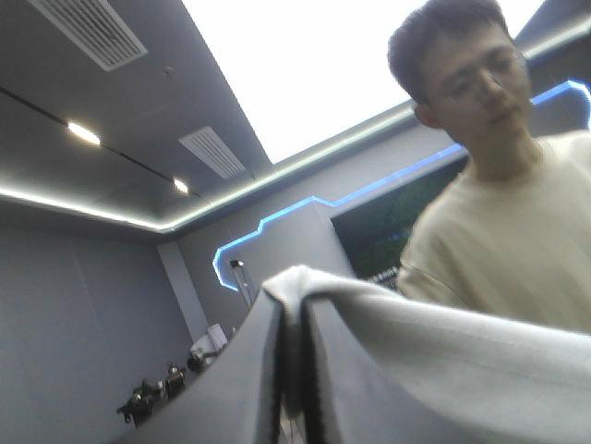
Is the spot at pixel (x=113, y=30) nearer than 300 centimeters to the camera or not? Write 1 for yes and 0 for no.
1

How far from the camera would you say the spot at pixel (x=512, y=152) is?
63.6 centimeters

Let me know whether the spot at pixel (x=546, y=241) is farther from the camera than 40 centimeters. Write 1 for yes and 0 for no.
1

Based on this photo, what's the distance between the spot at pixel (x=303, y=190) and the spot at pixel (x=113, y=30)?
286.3 centimeters

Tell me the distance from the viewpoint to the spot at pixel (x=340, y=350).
8.5 centimeters

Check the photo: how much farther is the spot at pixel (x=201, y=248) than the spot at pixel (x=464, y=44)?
436.8 centimeters

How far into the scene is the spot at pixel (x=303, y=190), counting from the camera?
466.6 centimeters

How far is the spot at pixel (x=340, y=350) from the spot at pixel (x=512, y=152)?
63.2 centimeters

